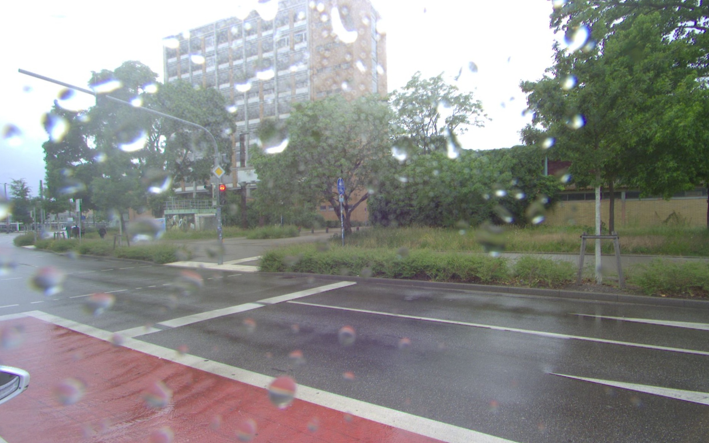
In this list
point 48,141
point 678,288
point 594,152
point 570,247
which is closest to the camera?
point 678,288

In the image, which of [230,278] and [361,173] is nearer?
[230,278]

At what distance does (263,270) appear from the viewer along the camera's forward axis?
497 inches

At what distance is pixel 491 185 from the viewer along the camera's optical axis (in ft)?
70.8

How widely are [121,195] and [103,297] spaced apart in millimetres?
13636

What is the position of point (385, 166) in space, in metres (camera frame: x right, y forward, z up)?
(2.05, 24.14, 3.45)

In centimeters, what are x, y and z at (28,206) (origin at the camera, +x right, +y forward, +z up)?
(-3561, 4102, 155)

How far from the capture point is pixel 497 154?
86.3 feet

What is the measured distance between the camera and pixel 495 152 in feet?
86.7

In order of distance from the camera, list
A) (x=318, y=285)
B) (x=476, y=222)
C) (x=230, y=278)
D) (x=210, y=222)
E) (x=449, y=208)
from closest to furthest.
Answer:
(x=318, y=285) → (x=230, y=278) → (x=476, y=222) → (x=449, y=208) → (x=210, y=222)

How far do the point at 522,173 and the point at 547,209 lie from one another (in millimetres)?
2917

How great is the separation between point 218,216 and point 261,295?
3141 cm

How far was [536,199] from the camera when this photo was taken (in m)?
25.2

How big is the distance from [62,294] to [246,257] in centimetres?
828

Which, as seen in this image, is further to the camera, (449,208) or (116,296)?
(449,208)

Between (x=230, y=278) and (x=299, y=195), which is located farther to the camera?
(x=299, y=195)

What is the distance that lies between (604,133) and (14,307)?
12.6 meters

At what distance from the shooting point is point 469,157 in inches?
927

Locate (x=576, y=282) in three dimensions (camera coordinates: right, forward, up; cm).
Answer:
(498, 825, -133)

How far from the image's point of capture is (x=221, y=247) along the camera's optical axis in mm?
22786

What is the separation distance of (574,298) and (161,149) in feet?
178

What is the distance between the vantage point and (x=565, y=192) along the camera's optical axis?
985 inches

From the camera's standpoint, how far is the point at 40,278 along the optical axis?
1163 centimetres
